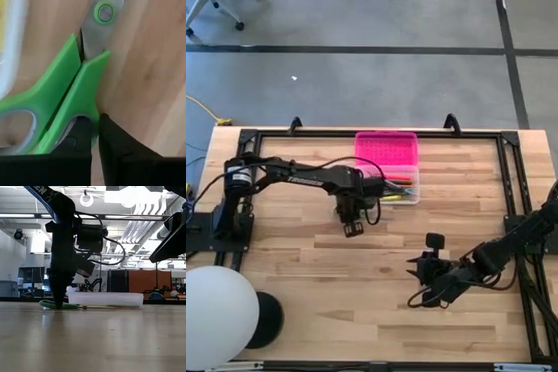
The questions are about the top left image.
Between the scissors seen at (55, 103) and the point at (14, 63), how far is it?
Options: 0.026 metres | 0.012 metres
0.026 metres
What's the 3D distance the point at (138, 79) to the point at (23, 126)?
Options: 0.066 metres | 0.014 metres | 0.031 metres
0.066 metres
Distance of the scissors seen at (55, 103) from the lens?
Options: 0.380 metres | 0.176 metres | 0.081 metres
0.081 metres
